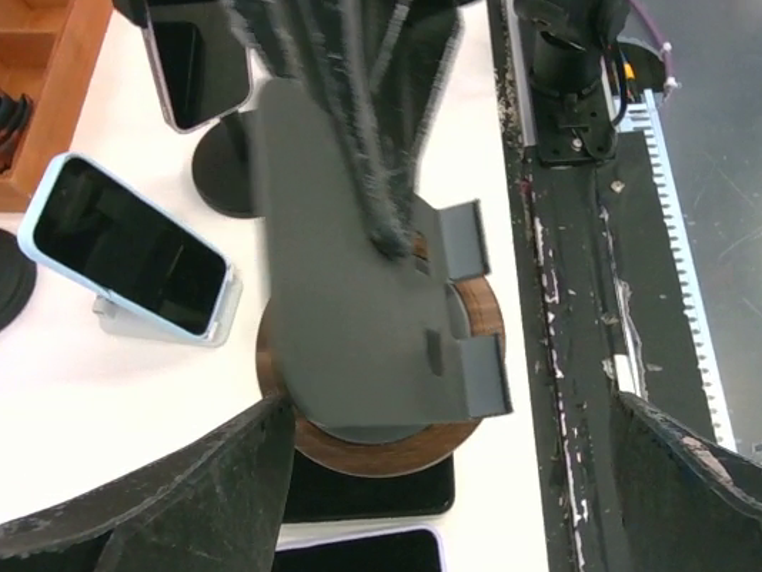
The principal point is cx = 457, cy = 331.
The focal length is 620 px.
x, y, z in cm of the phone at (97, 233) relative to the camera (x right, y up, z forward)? -23.3, 6.3, 39.6
